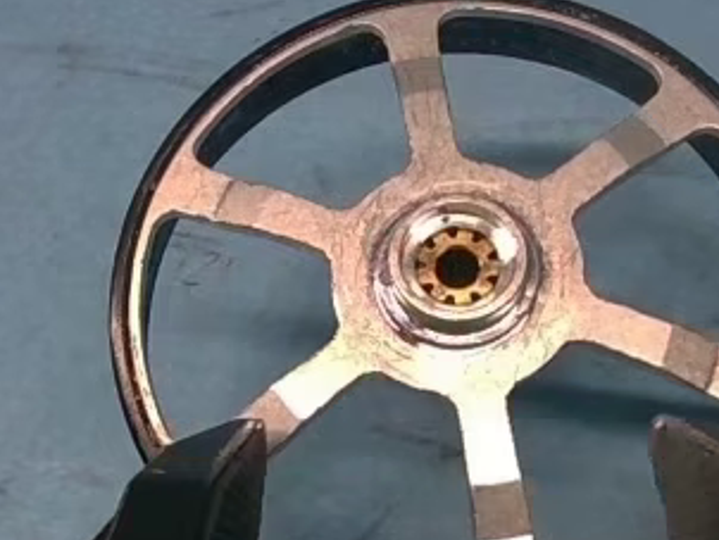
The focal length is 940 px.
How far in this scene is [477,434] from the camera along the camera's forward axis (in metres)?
0.113

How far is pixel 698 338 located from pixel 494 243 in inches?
1.07

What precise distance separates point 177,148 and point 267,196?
1.4cm

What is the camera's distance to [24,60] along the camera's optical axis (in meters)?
0.215

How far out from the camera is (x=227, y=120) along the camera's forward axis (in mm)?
128

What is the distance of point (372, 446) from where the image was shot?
135 mm

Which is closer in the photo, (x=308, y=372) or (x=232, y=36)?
(x=308, y=372)

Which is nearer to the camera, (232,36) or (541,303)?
(541,303)

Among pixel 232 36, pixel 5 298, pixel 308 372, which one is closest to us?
pixel 308 372

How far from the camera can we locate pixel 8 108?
0.678 feet

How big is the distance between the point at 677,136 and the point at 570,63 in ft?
0.064

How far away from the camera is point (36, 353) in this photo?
0.537 feet

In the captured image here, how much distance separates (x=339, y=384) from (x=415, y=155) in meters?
0.031

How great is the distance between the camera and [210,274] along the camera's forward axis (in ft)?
0.538

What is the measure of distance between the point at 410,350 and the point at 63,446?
0.222ft

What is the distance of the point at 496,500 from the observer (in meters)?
0.109

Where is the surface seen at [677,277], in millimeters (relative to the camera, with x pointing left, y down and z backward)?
(-47, 1, -138)

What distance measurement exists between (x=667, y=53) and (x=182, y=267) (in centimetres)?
8.7

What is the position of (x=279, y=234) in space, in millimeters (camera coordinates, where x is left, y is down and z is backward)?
(10, -4, -121)

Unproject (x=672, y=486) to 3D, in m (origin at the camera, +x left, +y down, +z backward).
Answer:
(-0.034, 0.024, -0.101)

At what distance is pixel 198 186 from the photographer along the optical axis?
0.405 feet

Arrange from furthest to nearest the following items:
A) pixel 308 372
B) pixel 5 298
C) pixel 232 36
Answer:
1. pixel 232 36
2. pixel 5 298
3. pixel 308 372
